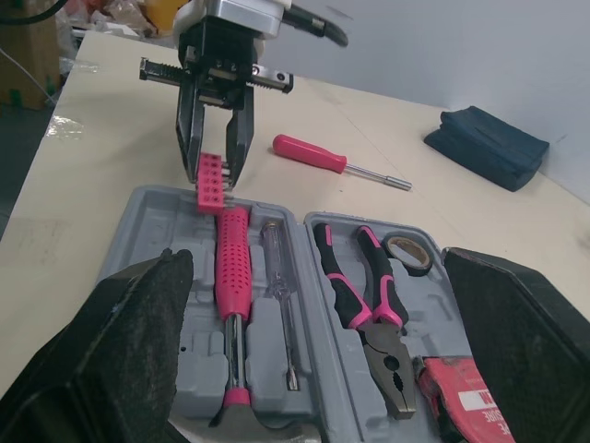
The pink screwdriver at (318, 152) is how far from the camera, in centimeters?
I'd say 41.0 cm.

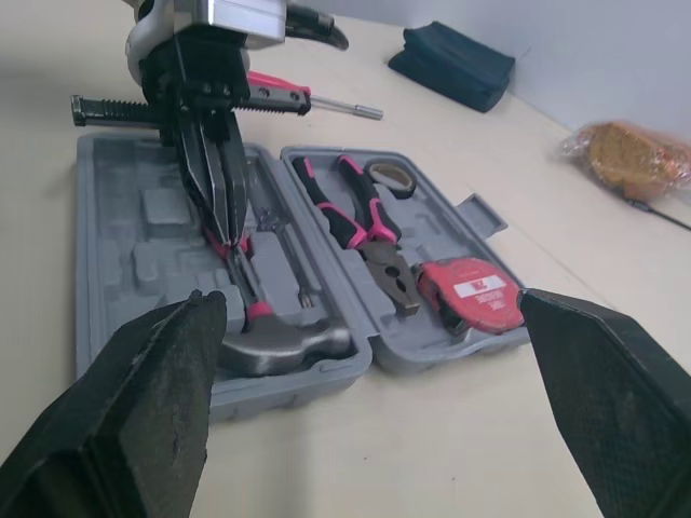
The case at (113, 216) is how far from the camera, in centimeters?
I'd say 22.3 cm.

